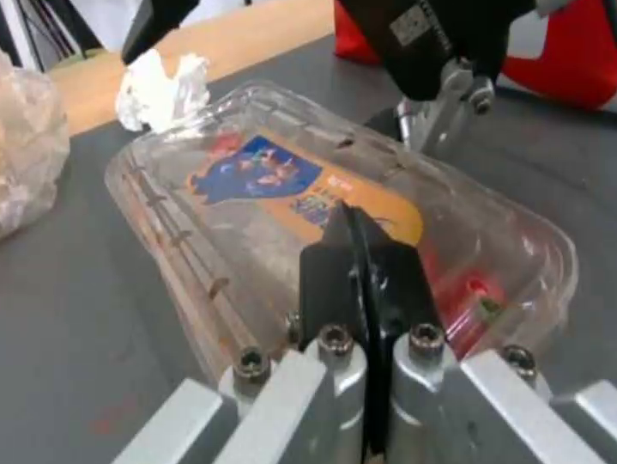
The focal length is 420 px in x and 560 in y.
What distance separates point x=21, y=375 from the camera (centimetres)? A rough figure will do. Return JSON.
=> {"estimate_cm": 17}
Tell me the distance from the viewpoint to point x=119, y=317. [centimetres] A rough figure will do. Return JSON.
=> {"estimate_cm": 19}
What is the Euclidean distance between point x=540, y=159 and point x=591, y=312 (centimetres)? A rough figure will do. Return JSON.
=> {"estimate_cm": 10}
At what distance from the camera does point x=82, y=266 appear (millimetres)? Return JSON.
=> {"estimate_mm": 221}
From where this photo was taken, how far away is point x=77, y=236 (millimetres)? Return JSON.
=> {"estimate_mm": 243}
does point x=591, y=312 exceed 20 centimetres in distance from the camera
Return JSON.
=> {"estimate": false}
